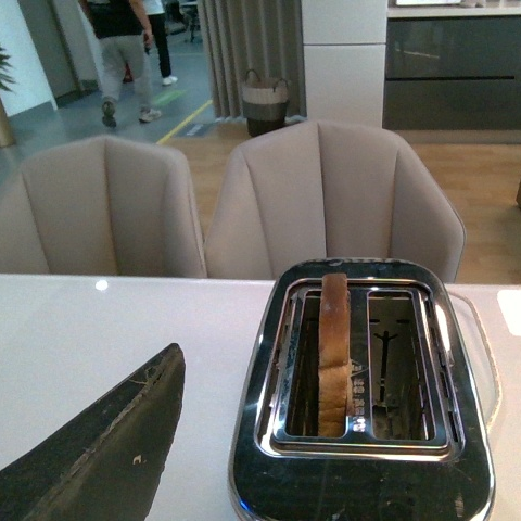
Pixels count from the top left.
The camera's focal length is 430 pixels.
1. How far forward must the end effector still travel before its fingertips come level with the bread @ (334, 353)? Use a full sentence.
Only counting the approach direction, the bread @ (334, 353) is forward of the fingertip plane by 5 inches.
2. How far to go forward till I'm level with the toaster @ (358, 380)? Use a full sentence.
Measured along the approach axis, the fingertips are short of the toaster @ (358, 380) by 5 inches.
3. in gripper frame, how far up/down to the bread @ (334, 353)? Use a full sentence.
The TCP, moving up or down in gripper coordinates to center on the bread @ (334, 353), needs to go 5 inches down.
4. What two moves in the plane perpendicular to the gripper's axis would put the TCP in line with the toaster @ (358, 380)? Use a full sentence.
Aligning the claw with the toaster @ (358, 380) in the end effector's frame takes 1 inch right and 6 inches down.
